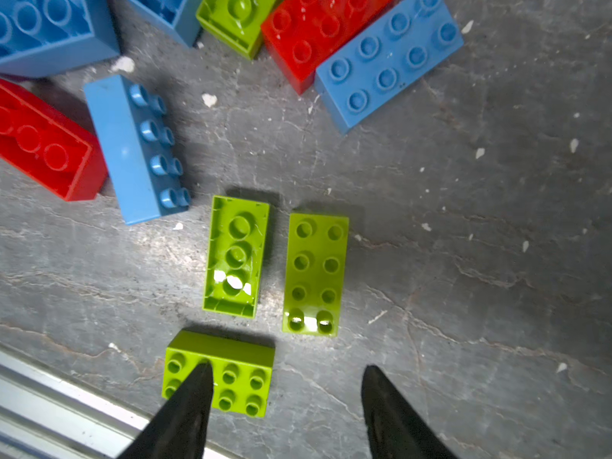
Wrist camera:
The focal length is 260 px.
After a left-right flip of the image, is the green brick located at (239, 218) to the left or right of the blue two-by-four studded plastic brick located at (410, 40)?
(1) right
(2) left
1
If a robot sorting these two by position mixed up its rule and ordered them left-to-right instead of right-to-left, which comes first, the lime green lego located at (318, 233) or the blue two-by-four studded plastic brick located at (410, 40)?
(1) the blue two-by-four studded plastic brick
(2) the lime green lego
2
